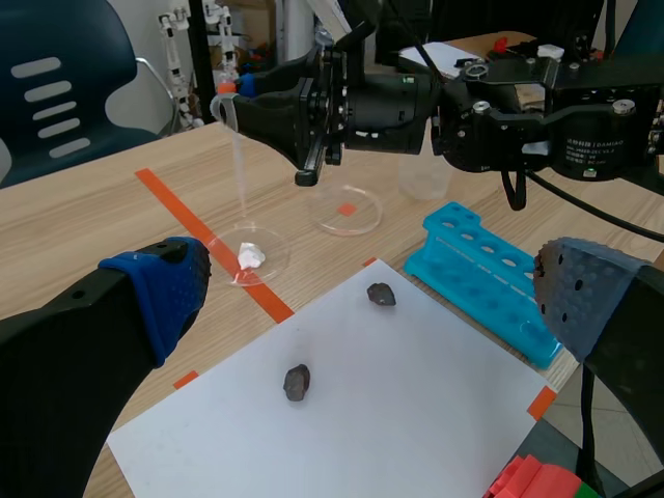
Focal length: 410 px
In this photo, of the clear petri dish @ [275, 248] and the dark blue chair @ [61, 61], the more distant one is the dark blue chair.
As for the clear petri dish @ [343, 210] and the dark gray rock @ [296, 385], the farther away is the clear petri dish.
